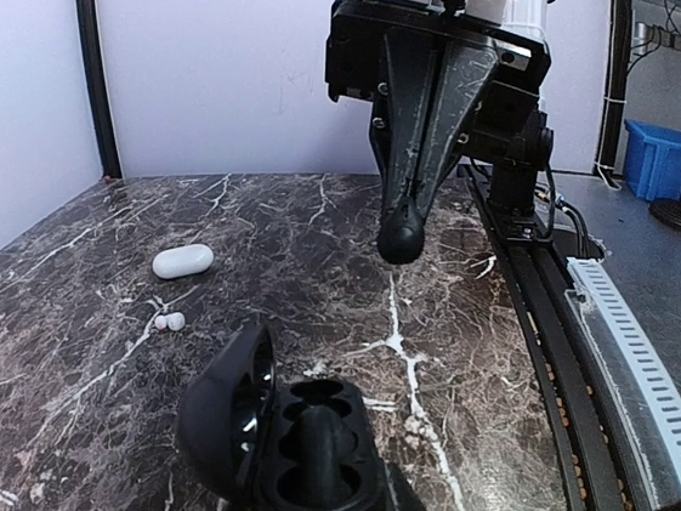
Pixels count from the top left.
[request] Give me the depth of the surface at x=24, y=234. I need it in cm. Format: JSON
[reply] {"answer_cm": 53.5}
[request] Let me check the distance from the surface at x=186, y=29 to the surface at x=217, y=22. I need it in cm. Format: JSON
[reply] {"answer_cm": 6.6}
[request] The surface at x=113, y=159 — depth in cm? Format: JSON
[reply] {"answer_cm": 79.9}
[request] How do the surface at x=186, y=29 and the surface at x=315, y=375 compare, which is closer to the camera? Format: JSON
[reply] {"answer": "surface at x=315, y=375"}
[request] Estimate the distance from the camera to the surface at x=589, y=367. I need it in cm. Format: JSON
[reply] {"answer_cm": 28.7}
